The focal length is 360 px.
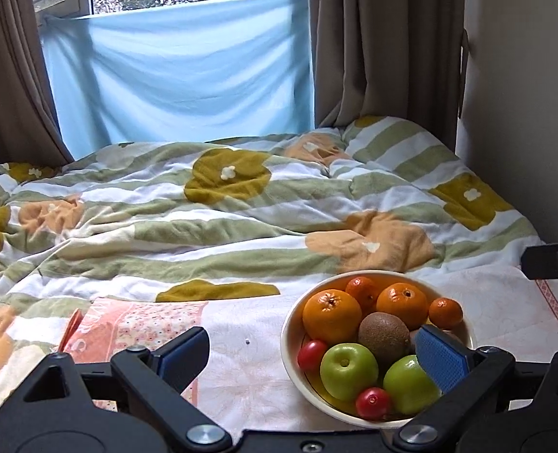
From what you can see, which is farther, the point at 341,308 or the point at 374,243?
the point at 374,243

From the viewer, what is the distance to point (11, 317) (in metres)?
0.681

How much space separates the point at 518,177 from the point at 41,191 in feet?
5.518

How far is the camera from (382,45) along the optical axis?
3.742ft

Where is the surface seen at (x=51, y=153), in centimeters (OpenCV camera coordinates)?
(-102.4, -33.7, 136.1)

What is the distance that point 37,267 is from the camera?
0.824 metres

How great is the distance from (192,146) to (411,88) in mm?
884

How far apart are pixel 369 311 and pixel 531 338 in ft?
0.701

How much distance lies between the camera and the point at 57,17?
1.174 meters

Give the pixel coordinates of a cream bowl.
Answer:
(290, 359)

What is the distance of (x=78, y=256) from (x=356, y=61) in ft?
3.534

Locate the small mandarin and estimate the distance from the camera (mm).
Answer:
[445, 313], 338 mm

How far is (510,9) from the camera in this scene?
88.5 centimetres

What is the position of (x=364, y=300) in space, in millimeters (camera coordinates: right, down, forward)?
(94, 81, 386)

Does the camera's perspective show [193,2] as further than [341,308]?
Yes

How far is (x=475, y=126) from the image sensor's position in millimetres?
1269

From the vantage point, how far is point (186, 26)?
131.3cm

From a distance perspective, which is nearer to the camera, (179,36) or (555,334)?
(555,334)

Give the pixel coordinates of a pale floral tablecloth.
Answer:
(507, 305)

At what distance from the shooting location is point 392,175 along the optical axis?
3.181 ft

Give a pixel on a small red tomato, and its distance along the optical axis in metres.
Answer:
(374, 402), 0.268 metres
